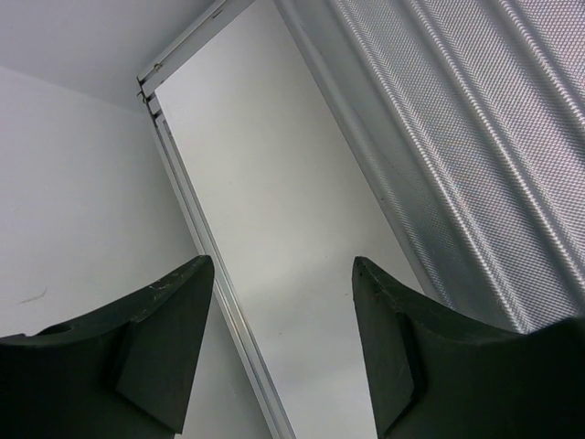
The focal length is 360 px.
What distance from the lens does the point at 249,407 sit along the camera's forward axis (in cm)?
48.7

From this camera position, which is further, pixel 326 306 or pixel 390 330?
pixel 326 306

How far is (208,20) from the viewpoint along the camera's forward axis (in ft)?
1.514

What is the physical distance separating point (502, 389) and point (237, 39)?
460mm

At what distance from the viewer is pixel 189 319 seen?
122 mm

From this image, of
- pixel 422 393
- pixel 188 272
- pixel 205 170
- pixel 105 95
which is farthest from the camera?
pixel 105 95

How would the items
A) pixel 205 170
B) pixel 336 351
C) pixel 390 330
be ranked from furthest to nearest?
pixel 205 170 > pixel 336 351 > pixel 390 330

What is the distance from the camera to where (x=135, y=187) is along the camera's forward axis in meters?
0.521

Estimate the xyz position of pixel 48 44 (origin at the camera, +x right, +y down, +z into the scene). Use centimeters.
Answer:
(-29.2, -21.1, 43.3)

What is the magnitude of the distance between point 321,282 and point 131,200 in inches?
11.73

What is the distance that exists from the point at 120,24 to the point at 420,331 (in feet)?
1.700

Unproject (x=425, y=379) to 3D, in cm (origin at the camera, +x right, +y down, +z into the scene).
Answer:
(2.6, 3.1, 7.0)

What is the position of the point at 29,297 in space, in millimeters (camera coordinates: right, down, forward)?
(-247, 75, 337)

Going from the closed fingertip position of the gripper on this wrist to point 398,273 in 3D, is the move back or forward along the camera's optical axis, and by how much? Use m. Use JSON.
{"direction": "forward", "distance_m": 0.194}

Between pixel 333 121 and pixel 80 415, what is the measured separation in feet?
1.146

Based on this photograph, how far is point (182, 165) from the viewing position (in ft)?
1.581

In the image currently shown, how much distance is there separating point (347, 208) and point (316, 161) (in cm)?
6.1

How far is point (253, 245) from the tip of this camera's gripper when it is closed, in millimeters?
269

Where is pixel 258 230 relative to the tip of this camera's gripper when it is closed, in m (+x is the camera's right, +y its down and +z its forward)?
(-0.032, -0.005, 0.263)

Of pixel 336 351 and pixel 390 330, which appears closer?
pixel 390 330

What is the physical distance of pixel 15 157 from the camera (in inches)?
15.46

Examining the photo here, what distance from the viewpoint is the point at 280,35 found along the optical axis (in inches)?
15.95

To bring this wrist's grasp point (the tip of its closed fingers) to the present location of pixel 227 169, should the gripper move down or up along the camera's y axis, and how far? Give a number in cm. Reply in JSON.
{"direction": "up", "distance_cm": 7.6}

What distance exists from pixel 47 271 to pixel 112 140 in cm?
23.6

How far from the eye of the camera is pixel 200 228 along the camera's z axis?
0.472m

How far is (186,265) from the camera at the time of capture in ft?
0.448

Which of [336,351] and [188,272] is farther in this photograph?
[336,351]
